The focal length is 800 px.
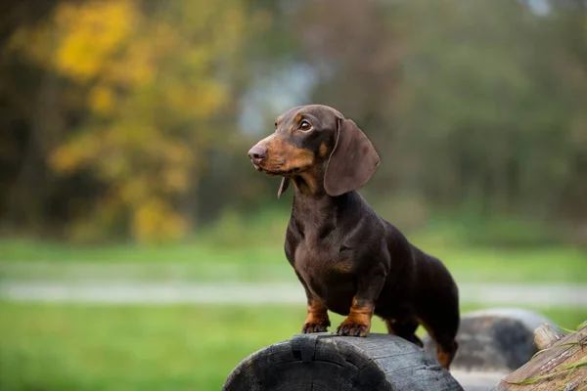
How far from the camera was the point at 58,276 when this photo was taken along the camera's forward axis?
47.6ft

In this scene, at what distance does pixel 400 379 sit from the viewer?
2.38 m

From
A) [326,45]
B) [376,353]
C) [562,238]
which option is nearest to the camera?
[376,353]

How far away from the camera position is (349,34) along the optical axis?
24594 mm

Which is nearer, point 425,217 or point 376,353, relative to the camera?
point 376,353

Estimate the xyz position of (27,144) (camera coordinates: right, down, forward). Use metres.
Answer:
(-7.78, -1.50, 23.45)

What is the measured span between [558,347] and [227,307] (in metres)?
8.76

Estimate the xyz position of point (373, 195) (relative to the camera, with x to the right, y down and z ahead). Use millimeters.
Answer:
(2185, 13, 21938)

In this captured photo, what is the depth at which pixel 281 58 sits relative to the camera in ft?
82.1

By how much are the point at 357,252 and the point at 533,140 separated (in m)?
21.3

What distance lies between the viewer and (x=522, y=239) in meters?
19.6

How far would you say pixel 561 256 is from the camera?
17.3 metres

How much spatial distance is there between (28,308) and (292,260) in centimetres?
933

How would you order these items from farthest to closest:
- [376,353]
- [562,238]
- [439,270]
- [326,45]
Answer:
1. [326,45]
2. [562,238]
3. [439,270]
4. [376,353]

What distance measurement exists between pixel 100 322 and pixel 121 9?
10.6 meters

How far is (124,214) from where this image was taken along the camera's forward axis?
71.8 feet

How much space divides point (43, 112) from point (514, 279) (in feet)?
48.7

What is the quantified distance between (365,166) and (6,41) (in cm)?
463

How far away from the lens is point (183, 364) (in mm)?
8016

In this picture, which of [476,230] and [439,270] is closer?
[439,270]

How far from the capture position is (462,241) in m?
19.3

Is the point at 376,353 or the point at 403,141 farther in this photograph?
the point at 403,141

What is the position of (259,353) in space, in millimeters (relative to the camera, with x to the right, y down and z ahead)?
(-106, 498, 2523)
